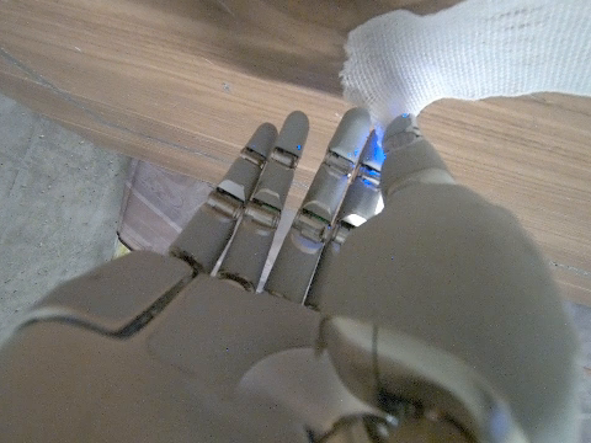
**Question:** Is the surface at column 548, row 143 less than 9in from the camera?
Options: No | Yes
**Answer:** Yes

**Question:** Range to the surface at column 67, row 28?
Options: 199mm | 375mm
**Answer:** 199mm

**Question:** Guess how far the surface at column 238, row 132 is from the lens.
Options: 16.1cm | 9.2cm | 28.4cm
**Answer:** 28.4cm

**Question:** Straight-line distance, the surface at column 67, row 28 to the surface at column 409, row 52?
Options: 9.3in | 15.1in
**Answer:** 9.3in

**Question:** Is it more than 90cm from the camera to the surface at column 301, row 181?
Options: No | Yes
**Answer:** No

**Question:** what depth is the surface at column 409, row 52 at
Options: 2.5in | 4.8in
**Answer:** 4.8in

